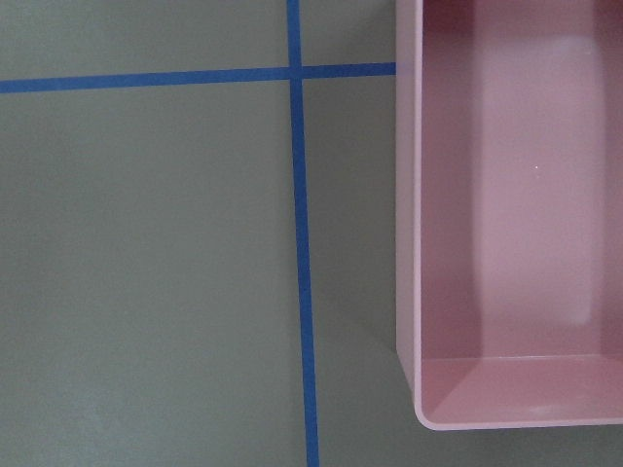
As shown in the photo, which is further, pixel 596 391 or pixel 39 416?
pixel 39 416

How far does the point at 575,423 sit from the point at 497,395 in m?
0.049

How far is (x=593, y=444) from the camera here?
0.378m

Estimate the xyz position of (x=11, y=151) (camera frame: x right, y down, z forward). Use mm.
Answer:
(-241, -68, 361)

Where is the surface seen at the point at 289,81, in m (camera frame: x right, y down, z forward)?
(-0.018, -0.124, 0.362)

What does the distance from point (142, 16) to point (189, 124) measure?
9.2 cm

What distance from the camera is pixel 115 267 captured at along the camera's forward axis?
36.7 cm

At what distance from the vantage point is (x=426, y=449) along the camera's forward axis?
377 mm

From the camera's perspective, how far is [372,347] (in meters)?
0.372

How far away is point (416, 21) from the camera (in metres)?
0.260

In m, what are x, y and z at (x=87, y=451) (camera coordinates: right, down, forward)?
(-0.186, 0.179, 0.374)

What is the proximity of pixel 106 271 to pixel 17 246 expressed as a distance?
75 mm

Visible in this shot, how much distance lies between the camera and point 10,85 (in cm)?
35.9

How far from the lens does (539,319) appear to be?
37.0 cm

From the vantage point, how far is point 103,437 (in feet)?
1.224

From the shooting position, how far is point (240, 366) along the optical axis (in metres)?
0.372

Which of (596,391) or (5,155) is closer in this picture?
(596,391)

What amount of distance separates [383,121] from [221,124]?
0.130 m

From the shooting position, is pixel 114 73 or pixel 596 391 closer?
pixel 596 391

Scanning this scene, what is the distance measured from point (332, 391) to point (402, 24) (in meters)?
0.286

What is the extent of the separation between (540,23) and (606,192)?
145mm
